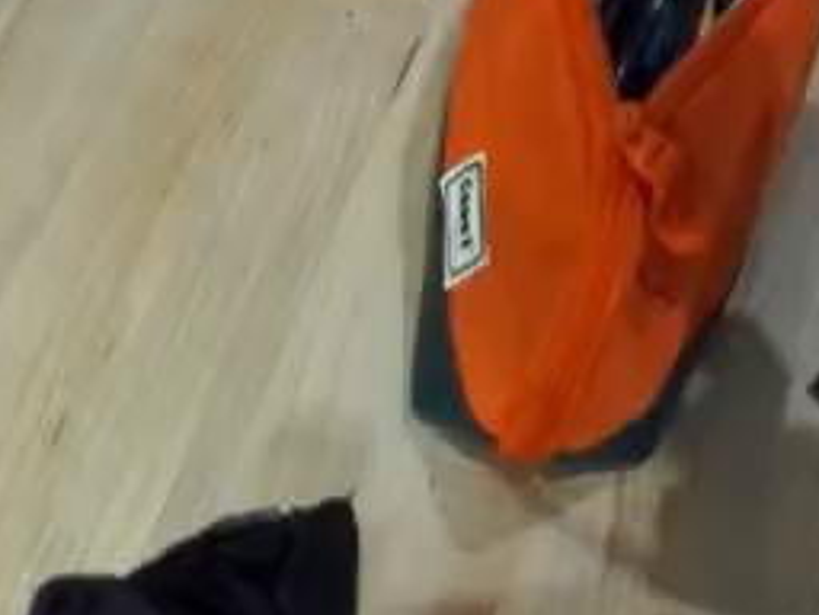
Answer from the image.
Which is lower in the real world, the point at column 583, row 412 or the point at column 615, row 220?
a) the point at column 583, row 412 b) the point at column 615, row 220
a
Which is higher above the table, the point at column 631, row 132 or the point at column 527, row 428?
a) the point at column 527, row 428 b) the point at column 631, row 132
b
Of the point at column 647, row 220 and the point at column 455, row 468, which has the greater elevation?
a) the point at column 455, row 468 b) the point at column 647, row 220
b
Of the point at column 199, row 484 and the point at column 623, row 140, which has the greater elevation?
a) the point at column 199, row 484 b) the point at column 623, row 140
b
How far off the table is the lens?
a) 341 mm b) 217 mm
a
